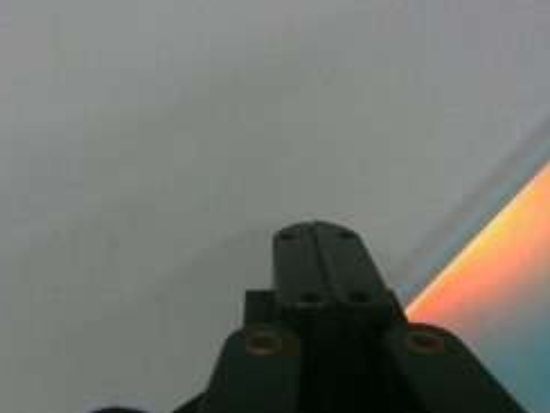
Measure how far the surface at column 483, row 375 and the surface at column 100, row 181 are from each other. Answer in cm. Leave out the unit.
10.3
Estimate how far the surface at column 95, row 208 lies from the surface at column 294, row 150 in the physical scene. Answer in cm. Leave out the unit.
5.4
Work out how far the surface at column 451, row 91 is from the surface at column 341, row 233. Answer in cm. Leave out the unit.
6.6
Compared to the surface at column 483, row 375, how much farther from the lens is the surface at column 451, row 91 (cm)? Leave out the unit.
7.6
